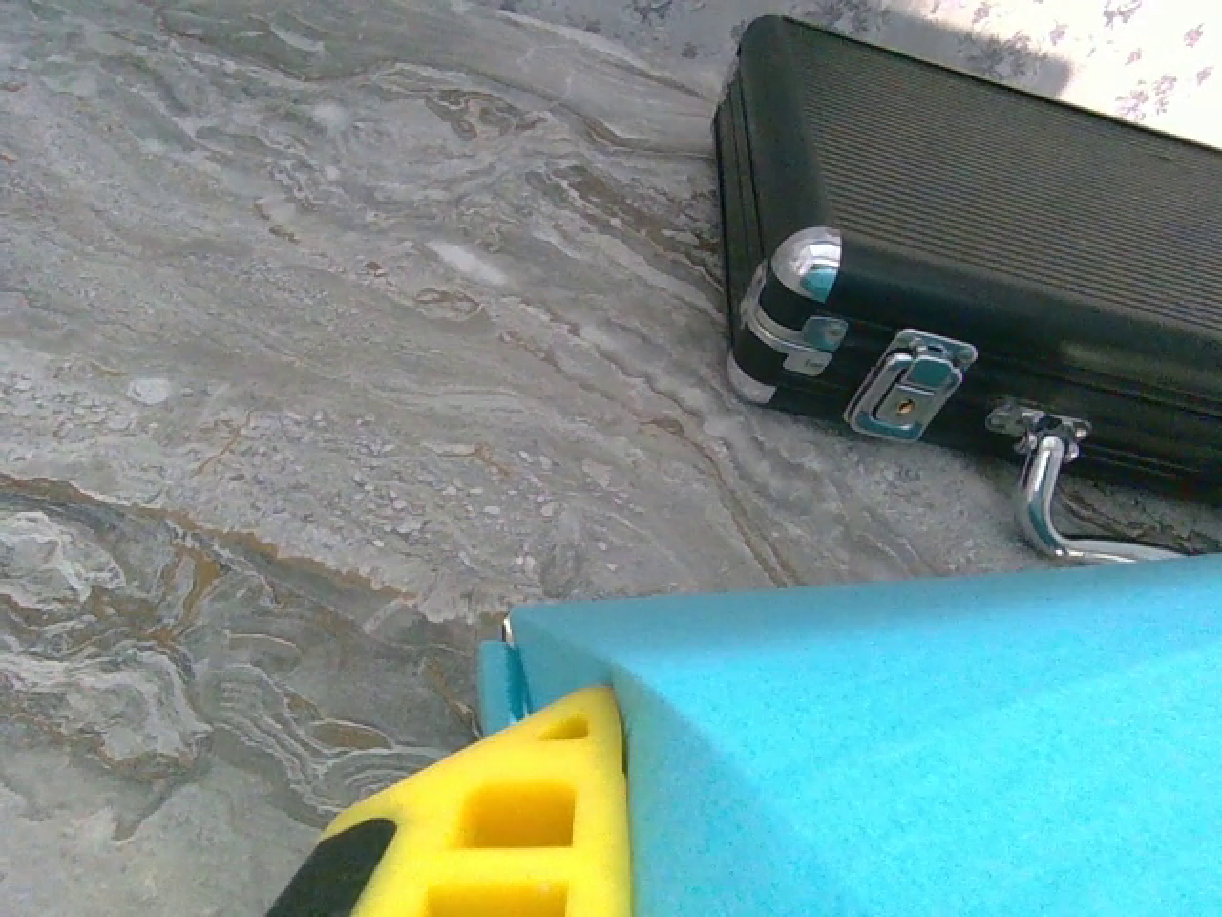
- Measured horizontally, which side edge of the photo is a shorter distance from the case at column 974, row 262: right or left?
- Right.
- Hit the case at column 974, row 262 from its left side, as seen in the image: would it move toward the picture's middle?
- No.
